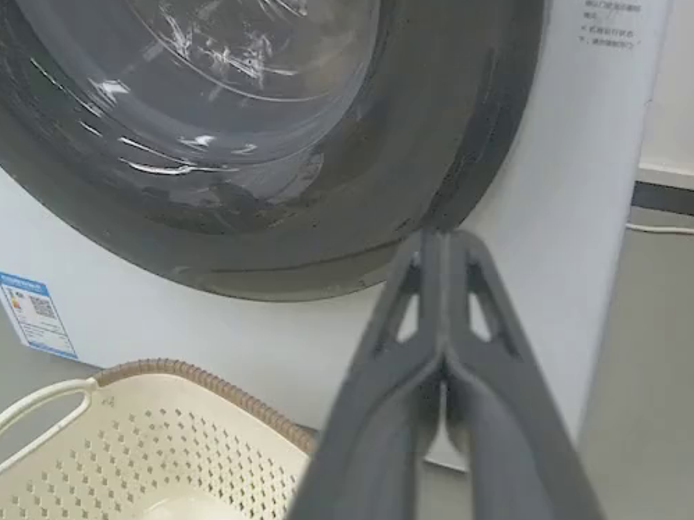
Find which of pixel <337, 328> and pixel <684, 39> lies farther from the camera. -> pixel <684, 39>
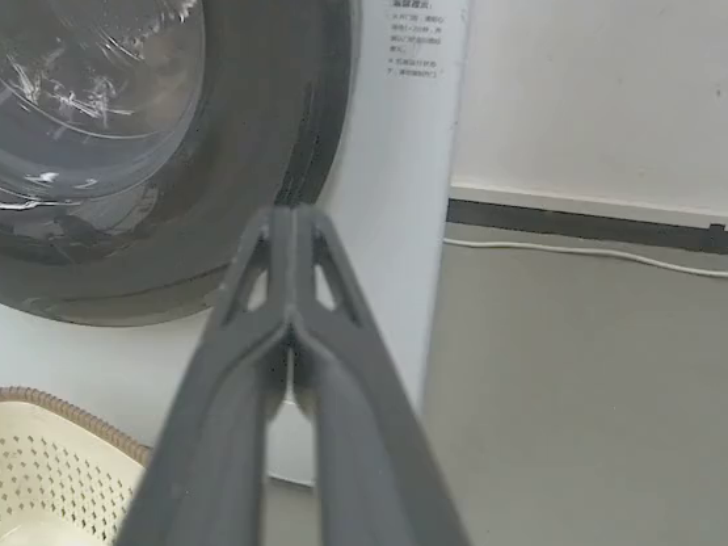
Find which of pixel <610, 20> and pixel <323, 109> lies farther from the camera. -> pixel <610, 20>
